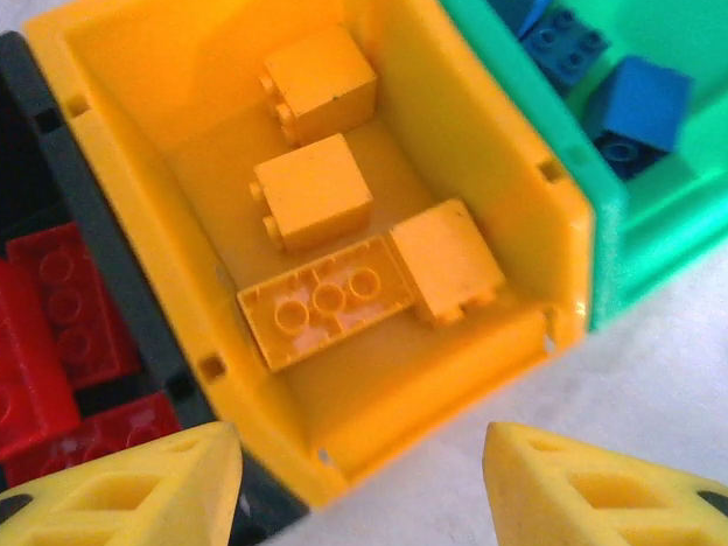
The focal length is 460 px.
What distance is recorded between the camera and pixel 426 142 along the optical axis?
0.19 metres

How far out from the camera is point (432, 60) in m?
0.15

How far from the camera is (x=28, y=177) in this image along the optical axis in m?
0.18

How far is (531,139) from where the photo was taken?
14.0 cm

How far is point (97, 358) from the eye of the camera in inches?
6.83

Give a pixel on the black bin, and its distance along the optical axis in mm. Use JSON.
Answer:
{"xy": [62, 168], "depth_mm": 132}

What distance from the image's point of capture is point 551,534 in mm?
63

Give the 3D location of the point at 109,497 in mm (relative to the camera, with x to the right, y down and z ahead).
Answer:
(-40, 35, 70)

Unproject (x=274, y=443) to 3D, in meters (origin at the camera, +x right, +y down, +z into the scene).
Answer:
(-0.025, 0.049, 0.130)

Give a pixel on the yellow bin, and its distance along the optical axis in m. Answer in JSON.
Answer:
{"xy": [482, 168], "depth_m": 0.160}

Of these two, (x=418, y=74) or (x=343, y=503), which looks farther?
(x=343, y=503)

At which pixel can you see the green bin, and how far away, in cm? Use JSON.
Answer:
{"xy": [645, 256], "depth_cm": 16.9}

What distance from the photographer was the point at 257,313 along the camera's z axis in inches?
6.88

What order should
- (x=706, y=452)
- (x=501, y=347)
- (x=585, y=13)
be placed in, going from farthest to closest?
(x=585, y=13) > (x=706, y=452) > (x=501, y=347)

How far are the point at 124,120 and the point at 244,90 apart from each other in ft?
0.20

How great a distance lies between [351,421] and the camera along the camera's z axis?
6.01 inches

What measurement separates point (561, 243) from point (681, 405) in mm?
122

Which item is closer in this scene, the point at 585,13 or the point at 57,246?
the point at 57,246

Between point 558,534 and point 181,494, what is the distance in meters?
0.05

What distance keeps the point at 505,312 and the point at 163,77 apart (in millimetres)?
157
